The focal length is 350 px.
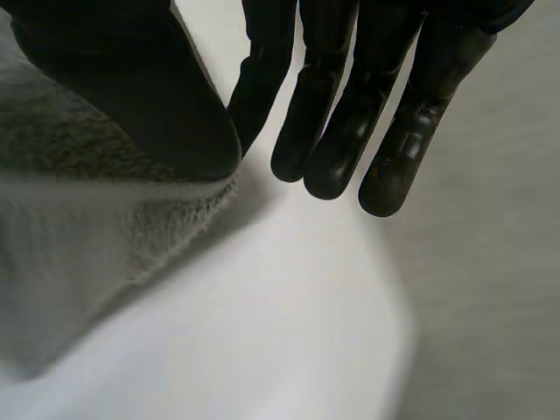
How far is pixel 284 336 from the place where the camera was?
0.390 metres

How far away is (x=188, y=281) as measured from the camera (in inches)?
12.47

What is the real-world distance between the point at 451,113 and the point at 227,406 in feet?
1.700

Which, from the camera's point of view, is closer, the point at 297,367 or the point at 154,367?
the point at 154,367

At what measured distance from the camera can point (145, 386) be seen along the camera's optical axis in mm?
275

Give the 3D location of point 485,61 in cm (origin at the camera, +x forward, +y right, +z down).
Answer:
(50.3, 30.7, -21.5)

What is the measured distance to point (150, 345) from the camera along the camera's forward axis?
28.3 centimetres

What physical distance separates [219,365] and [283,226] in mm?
172

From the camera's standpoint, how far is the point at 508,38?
483 mm

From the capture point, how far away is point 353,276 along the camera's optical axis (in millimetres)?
511

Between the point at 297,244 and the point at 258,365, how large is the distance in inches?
5.77

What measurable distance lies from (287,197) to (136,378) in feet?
0.844

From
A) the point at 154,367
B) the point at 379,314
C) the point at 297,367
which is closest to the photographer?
the point at 154,367

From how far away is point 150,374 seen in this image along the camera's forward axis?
27.9 cm

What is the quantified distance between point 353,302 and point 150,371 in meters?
0.312

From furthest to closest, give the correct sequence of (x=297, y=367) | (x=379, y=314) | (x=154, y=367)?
1. (x=379, y=314)
2. (x=297, y=367)
3. (x=154, y=367)

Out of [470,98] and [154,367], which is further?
[470,98]

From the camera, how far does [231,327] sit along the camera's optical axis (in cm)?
34.1

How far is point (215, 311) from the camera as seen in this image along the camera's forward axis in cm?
33.1

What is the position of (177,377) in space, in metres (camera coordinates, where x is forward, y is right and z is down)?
(0.294, -0.086, 0.146)

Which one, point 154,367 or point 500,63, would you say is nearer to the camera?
point 154,367

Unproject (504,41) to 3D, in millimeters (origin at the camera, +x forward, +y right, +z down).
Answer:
(485, 324, -236)

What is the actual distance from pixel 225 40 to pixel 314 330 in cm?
38.5
